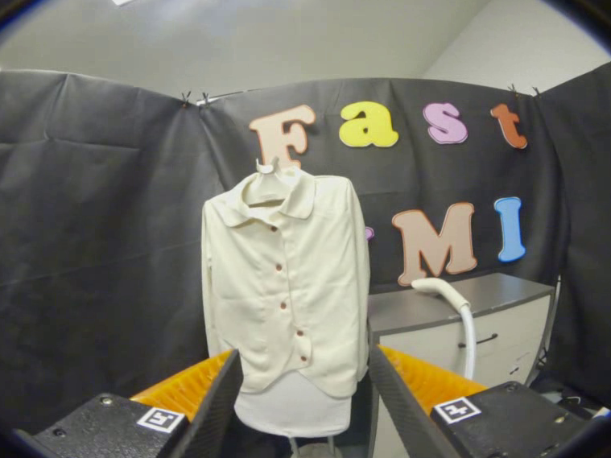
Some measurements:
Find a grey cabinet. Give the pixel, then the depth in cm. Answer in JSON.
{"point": [428, 349], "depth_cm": 49.0}
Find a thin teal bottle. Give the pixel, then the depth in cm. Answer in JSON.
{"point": null, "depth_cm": null}
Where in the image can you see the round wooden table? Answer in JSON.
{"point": null}
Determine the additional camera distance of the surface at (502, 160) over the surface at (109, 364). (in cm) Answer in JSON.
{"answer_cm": 41.0}
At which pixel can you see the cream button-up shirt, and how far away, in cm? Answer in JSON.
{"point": [285, 291], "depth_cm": 58.3}
